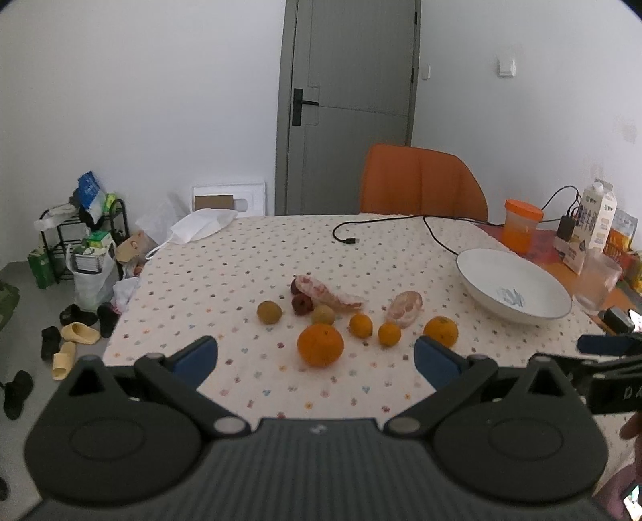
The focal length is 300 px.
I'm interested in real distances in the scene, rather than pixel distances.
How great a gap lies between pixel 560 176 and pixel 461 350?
3.149ft

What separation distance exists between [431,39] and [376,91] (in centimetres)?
53.3

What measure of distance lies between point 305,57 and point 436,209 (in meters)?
1.230

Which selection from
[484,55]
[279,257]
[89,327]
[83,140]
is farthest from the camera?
[83,140]

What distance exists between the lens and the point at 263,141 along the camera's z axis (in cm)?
162.8

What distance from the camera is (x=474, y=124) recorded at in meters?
1.192

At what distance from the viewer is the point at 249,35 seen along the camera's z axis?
4.225 ft

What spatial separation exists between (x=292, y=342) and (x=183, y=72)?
1729 millimetres

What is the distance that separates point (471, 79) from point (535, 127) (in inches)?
19.37

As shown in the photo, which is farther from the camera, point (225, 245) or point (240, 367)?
point (225, 245)

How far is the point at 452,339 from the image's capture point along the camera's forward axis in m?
0.285

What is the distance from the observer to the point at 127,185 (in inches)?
60.17

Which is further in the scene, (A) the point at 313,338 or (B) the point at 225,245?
(B) the point at 225,245

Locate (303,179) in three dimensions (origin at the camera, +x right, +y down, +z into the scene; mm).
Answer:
(-88, -538, 1782)

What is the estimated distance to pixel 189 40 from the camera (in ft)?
3.996

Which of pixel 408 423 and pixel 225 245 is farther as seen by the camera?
pixel 225 245

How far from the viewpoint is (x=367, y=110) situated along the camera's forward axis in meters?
1.653

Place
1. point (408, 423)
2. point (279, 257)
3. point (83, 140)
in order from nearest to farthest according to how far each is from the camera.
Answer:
1. point (408, 423)
2. point (279, 257)
3. point (83, 140)

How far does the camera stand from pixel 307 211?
1.882 m

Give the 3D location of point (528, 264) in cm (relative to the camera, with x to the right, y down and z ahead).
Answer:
(37.1, -0.5, 43.0)

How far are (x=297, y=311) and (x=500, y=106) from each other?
130.4 centimetres

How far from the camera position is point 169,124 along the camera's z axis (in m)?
1.436

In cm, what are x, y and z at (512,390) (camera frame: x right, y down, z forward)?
(5.5, 3.5, 6.6)
